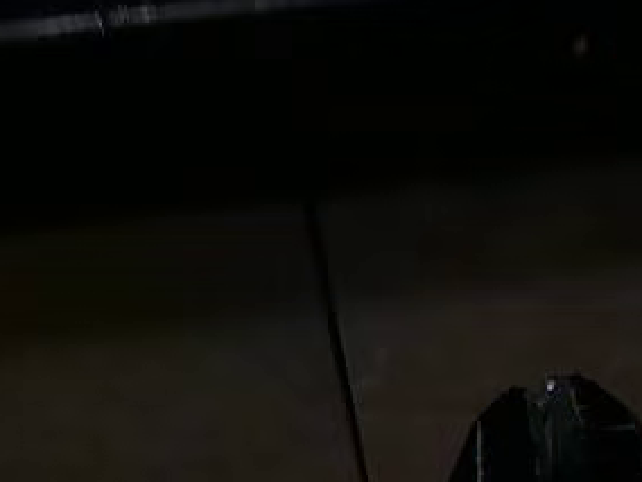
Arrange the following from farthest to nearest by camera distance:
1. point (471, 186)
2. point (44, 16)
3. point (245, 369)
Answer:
1. point (245, 369)
2. point (471, 186)
3. point (44, 16)

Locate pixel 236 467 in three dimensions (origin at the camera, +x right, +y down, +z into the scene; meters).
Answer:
(-0.028, 0.076, 0.312)

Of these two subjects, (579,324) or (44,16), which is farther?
(579,324)

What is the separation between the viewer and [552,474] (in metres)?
0.083

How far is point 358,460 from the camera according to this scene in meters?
0.315

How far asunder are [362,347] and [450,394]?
0.039 metres

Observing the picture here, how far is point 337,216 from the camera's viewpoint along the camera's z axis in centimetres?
23.5

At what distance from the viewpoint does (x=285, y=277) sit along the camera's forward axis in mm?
248

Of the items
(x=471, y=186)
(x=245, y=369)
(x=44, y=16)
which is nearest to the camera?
(x=44, y=16)

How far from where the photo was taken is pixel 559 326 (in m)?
0.268

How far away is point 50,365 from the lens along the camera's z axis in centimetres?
26.9

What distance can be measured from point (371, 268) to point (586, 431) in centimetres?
16.1

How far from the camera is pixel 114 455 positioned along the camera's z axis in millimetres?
302

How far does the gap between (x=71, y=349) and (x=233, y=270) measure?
5.4cm

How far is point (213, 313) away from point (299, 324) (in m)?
0.024

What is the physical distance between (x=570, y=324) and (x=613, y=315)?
0.013 meters

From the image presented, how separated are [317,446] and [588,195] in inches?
5.12

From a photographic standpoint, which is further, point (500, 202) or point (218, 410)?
point (218, 410)

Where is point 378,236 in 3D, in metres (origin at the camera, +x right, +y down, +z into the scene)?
(0.015, -0.001, 0.240)

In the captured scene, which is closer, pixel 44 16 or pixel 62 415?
pixel 44 16

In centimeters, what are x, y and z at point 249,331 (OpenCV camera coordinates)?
(-2.0, 2.5, 26.4)

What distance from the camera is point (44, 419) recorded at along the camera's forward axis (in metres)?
0.287

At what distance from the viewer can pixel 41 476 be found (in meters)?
0.308
